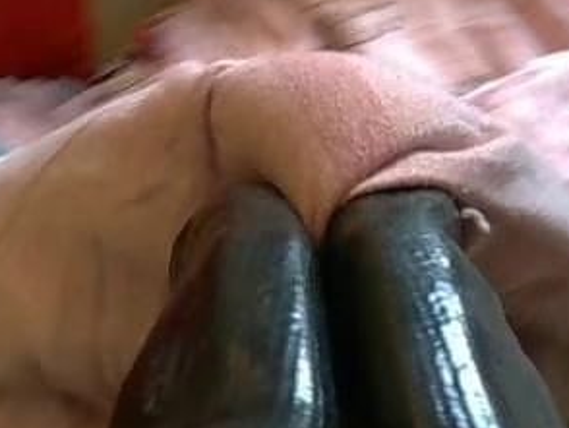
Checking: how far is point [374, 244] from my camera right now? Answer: 7.2 cm
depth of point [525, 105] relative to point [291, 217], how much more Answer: 39.2 cm
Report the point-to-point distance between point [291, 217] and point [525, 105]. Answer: 42.3 cm
